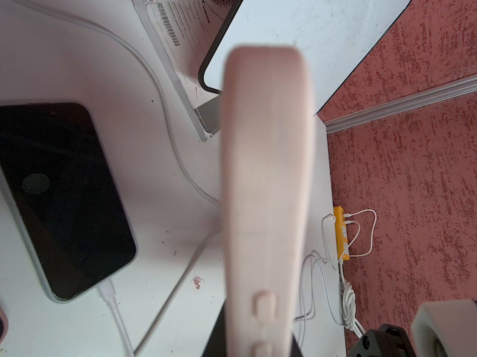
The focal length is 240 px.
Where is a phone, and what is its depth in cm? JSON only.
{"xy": [52, 168], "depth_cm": 19.3}
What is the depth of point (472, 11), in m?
0.514
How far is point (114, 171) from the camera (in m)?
0.242
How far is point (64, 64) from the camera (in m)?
0.221
